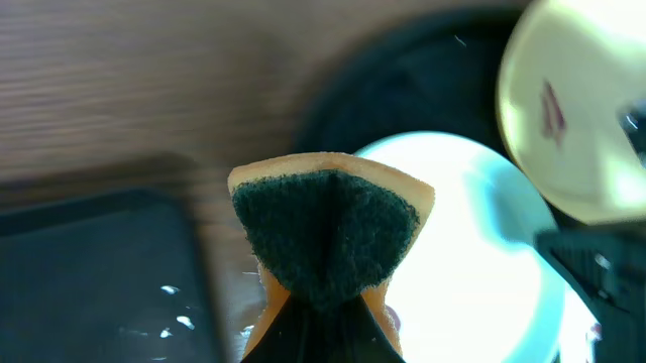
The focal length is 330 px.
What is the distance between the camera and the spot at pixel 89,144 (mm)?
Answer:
~202 mm.
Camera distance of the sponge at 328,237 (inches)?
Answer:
~3.1 in.
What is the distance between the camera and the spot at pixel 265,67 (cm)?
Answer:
~22.5 cm.
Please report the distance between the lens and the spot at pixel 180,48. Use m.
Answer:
~0.217 m.
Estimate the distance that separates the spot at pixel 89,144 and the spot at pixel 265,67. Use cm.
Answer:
~12.2 cm.
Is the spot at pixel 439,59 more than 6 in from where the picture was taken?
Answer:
Yep.
